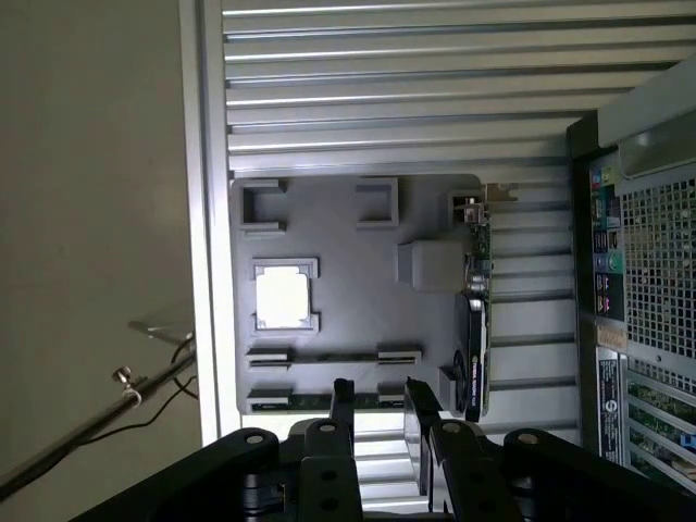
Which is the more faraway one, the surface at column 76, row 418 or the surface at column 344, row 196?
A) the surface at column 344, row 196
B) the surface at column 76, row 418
B

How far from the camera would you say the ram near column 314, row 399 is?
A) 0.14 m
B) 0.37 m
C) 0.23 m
B

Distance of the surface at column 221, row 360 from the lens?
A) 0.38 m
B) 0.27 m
A

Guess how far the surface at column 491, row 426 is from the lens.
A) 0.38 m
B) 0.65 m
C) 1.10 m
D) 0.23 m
A

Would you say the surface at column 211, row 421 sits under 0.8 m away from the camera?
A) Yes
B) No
A

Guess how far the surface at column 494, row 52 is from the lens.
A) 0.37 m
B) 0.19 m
A

